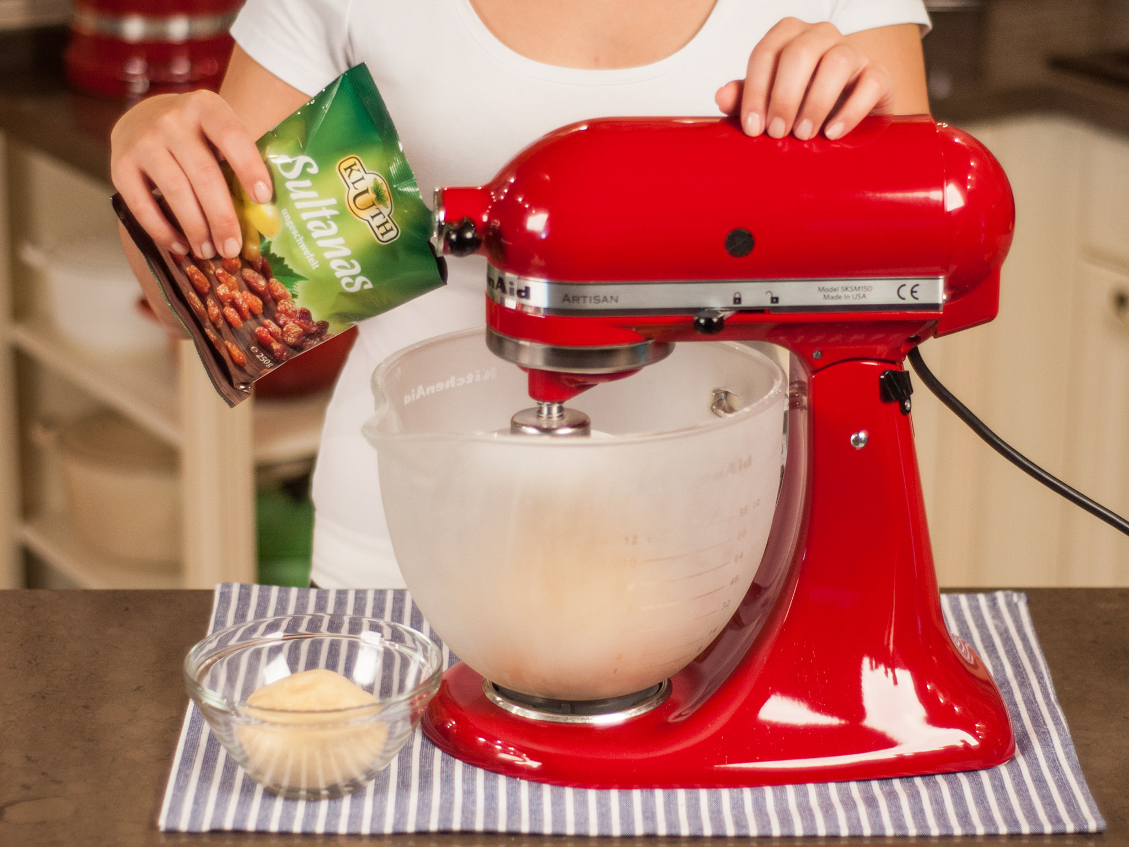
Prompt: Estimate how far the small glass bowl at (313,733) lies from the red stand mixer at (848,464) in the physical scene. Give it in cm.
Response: around 32.0cm

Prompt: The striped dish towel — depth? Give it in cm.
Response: around 109.4cm

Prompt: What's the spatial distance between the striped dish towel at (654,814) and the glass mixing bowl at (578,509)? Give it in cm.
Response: around 16.7cm

